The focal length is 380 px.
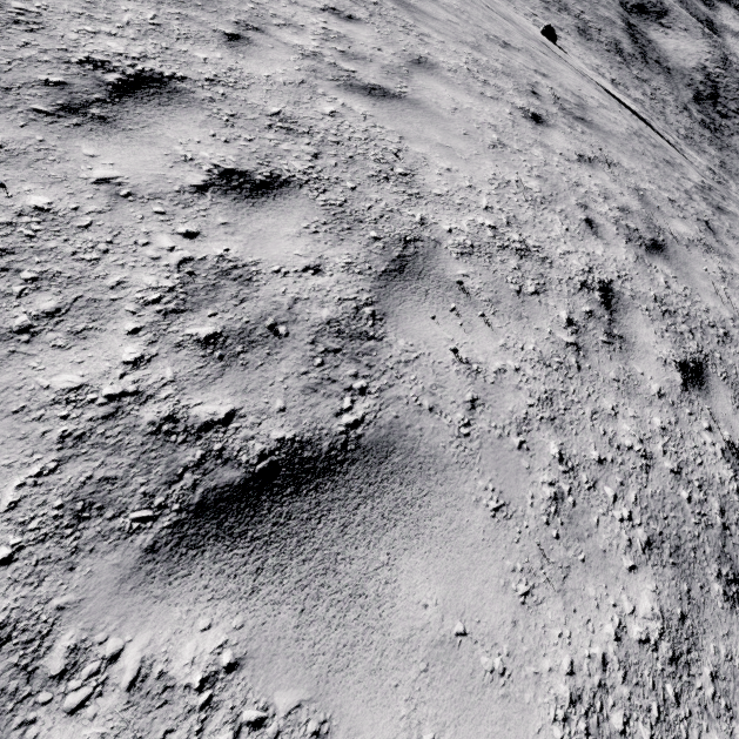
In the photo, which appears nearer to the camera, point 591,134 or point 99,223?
point 99,223

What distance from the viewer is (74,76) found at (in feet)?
7.70

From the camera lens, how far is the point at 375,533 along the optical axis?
1604mm

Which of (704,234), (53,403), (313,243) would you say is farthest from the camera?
(704,234)

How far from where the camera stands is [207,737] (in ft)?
3.70

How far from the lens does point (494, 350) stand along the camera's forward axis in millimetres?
2487

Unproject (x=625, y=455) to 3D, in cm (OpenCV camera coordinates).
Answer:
(170, 57, 249)

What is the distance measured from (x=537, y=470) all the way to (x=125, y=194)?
274 centimetres

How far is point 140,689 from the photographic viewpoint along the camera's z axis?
1130mm

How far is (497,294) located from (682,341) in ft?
7.68

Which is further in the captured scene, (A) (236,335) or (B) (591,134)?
(B) (591,134)

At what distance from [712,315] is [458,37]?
617cm

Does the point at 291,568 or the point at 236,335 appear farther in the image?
the point at 236,335

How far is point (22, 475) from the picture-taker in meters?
1.29

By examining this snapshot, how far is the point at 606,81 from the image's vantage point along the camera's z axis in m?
30.6

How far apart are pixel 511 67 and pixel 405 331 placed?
25.5 ft

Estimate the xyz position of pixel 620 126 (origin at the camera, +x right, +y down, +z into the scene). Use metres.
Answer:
(6.16, -5.95, 9.20)

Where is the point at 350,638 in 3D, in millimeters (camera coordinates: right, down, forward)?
(-69, 989, 1381)

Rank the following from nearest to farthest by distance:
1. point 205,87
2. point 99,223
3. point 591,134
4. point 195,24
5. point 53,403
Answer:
point 53,403
point 99,223
point 205,87
point 195,24
point 591,134

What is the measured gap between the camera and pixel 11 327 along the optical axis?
1520mm

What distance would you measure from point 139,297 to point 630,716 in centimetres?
289

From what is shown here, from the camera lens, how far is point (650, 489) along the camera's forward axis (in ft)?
7.95

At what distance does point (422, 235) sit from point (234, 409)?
1.96m
